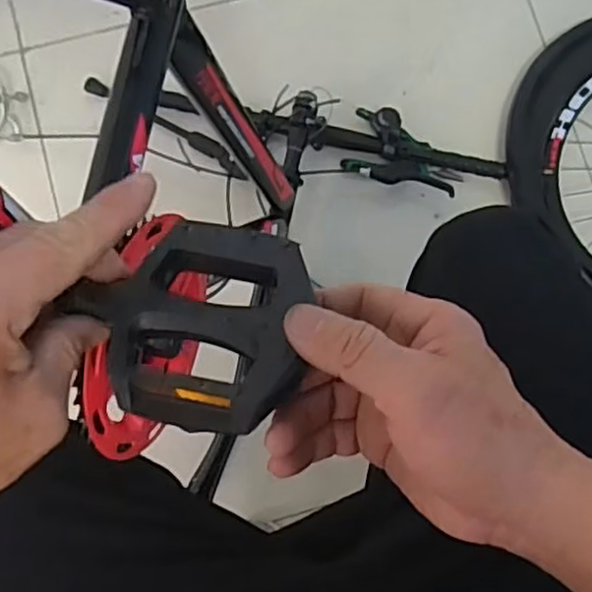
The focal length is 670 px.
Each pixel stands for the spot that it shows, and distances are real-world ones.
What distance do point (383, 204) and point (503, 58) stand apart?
292 millimetres

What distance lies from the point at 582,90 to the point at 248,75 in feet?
1.656

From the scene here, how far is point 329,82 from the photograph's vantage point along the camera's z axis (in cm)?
106.2

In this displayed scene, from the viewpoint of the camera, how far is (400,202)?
1.025m

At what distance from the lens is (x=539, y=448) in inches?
10.11

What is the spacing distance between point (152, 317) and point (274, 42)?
0.853 metres

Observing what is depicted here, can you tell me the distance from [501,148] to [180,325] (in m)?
0.802

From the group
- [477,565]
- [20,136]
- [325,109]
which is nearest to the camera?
[477,565]

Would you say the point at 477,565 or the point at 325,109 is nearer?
the point at 477,565

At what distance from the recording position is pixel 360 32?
1066 millimetres

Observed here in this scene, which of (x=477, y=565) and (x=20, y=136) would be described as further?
(x=20, y=136)

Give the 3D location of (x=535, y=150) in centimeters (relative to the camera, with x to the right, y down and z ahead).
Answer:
(35.3, -21.1, 95.2)

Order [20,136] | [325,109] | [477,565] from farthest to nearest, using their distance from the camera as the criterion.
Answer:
[20,136]
[325,109]
[477,565]

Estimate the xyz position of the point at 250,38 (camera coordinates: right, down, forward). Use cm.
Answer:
(-6.0, -38.7, 106.2)

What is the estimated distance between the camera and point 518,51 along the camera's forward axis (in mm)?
1019

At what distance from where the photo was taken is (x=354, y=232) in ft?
3.461

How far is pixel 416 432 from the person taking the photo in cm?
25.9

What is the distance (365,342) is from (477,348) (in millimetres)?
51

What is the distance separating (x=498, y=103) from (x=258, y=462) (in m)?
0.642

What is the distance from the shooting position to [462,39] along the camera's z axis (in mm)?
1043

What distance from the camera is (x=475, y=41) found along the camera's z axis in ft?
3.407

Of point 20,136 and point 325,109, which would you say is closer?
point 325,109

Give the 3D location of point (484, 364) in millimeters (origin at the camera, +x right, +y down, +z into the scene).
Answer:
(80, 29, 274)
